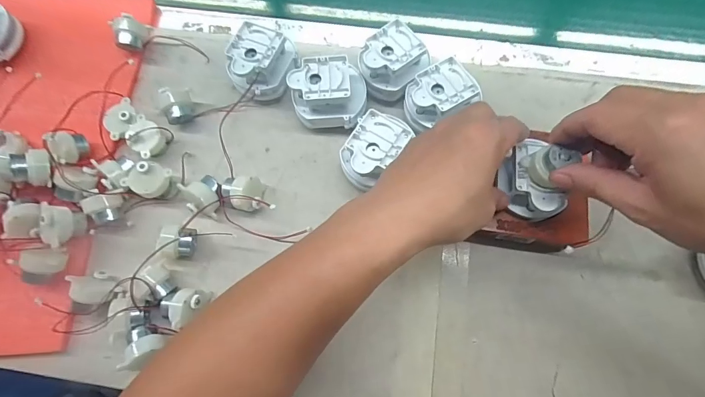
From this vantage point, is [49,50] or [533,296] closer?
[533,296]

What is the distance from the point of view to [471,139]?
0.232 meters

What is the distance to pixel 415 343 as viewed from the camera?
31.4 centimetres

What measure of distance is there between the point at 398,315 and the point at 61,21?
1.560 ft

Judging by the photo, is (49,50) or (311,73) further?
(49,50)

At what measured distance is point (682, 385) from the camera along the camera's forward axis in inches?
11.49

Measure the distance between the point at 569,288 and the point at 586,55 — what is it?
0.802ft

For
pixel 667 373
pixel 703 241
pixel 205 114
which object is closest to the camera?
pixel 703 241

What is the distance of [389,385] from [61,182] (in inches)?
12.88

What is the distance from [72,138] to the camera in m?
0.337

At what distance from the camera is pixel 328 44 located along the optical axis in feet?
1.322

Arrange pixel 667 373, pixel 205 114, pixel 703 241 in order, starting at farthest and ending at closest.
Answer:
pixel 205 114, pixel 667 373, pixel 703 241

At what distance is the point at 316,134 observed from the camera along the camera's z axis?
373 millimetres

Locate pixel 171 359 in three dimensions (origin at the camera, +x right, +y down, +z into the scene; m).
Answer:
(-0.105, 0.094, 0.217)

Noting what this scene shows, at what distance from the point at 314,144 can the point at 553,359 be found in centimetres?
28.3

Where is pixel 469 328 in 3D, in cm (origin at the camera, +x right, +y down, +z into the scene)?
(10.1, 11.2, 32.1)

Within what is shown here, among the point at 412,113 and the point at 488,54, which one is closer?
the point at 412,113

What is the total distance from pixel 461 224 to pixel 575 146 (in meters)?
0.116

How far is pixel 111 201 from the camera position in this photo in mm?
338

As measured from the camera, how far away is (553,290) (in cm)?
32.4

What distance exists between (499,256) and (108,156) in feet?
1.242

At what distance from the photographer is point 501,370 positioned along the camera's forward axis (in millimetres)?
310

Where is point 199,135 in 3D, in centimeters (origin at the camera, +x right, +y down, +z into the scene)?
(-15.3, -6.3, 37.3)
